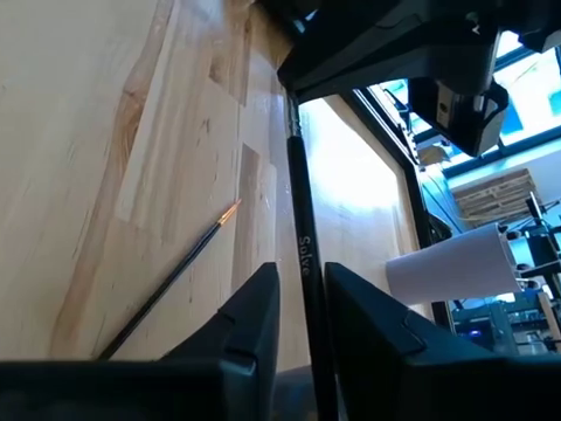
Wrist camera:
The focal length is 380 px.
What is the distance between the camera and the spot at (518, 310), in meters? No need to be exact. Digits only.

2.76

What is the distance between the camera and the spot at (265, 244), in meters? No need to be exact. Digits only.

0.29

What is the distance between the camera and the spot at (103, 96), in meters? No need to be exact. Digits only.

0.21

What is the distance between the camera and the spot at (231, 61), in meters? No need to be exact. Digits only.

0.34

